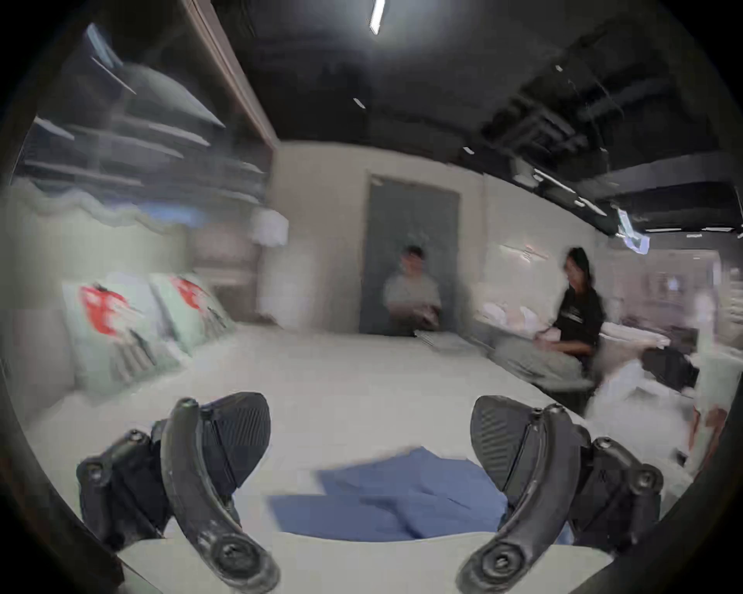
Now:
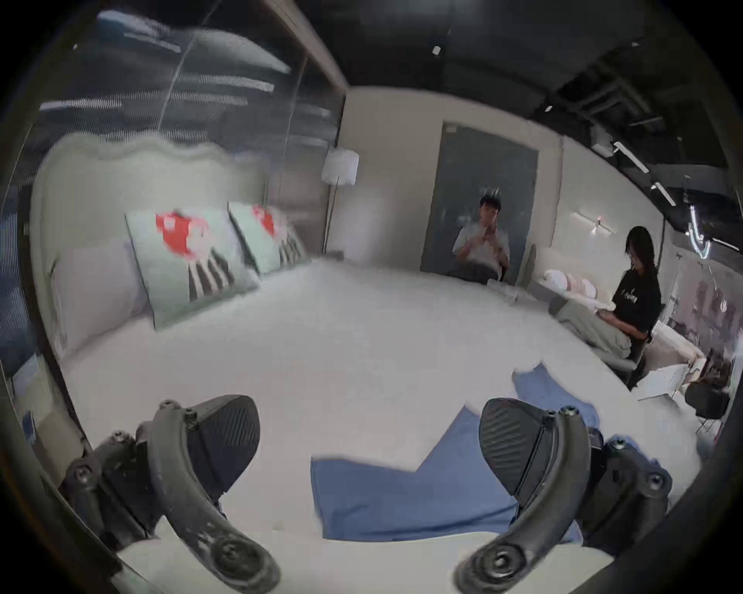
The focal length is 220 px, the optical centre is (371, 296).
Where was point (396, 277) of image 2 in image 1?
[320, 342]
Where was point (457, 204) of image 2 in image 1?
[386, 256]
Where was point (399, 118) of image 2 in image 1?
[327, 174]
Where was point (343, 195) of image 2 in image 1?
[272, 255]
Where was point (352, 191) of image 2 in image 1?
[281, 251]
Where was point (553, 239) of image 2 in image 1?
[484, 274]
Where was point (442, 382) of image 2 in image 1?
[354, 462]
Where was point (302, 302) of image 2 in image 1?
[219, 382]
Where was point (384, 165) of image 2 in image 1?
[313, 223]
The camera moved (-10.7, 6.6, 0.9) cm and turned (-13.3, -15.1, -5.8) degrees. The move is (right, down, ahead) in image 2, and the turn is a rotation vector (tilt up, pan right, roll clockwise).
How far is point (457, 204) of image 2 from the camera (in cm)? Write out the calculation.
Same point in image 1: (386, 256)
Lens distortion: too large to triangulate
Depth by eye ≈ 256.9 cm
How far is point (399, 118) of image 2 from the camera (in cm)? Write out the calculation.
Same point in image 1: (327, 174)
Lens distortion: too large to triangulate
Depth by eye ≈ 229.8 cm
